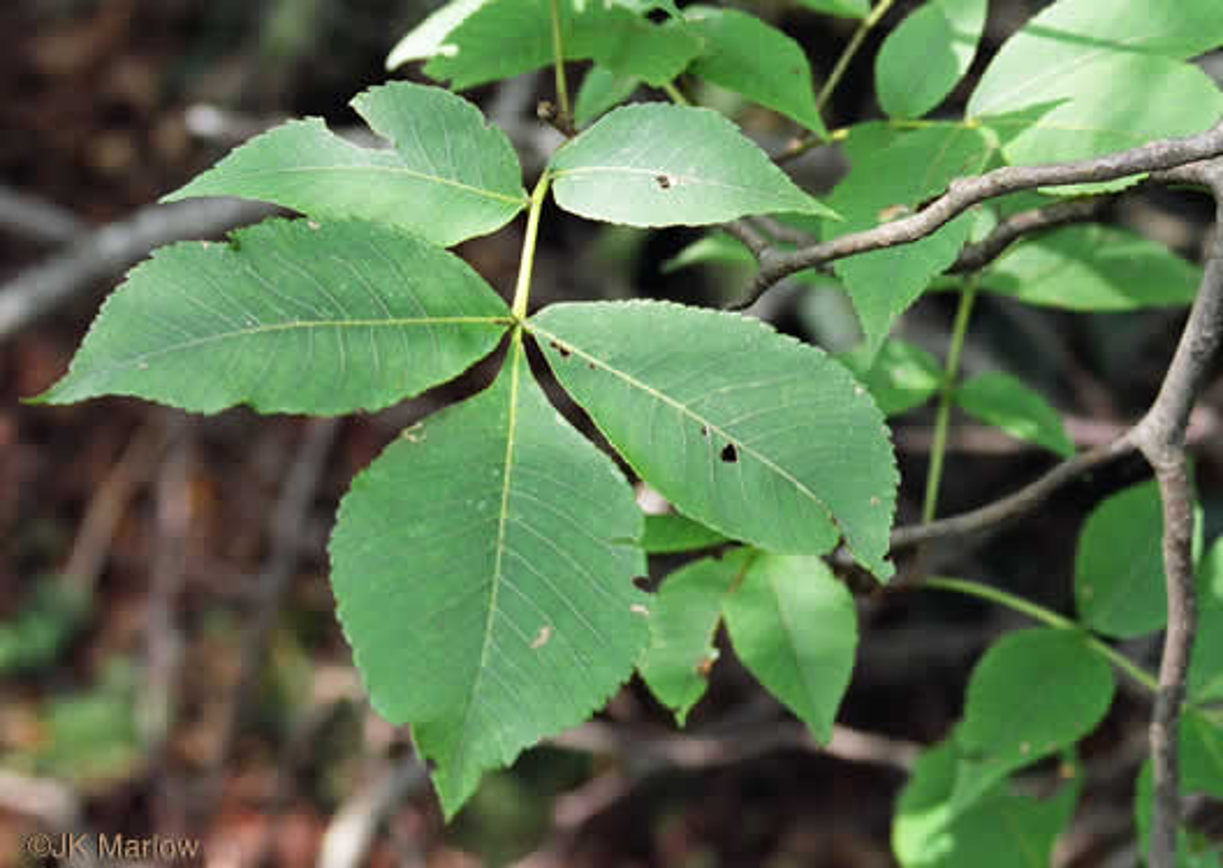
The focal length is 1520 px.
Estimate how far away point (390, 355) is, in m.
0.341
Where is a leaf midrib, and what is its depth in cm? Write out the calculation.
Pixel: (302, 322)
Edges: (93, 373), (510, 318)
Apparent size = sqrt((510 - 93)^2 + (373 - 318)^2) = 421 px
Physical size ≈ 9.2 cm
Depth = focal length * physical size / apparent size = 1520 * 9.2 / 421 = 33.2 cm
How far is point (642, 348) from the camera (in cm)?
34.6
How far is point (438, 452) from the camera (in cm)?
33.8
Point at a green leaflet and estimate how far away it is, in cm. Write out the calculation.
Pixel: (489, 579)
Edges: (448, 815), (517, 339)
Apparent size = sqrt((517 - 448)^2 + (815 - 339)^2) = 481 px
Physical size ≈ 10.4 cm
Depth = focal length * physical size / apparent size = 1520 * 10.4 / 481 = 32.9 cm
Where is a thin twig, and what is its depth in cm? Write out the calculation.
Pixel: (1013, 501)
Edges: (892, 549), (1133, 445)
Apparent size = sqrt((1133 - 892)^2 + (549 - 445)^2) = 262 px
Physical size ≈ 7.3 cm
Depth = focal length * physical size / apparent size = 1520 * 7.3 / 262 = 42.4 cm
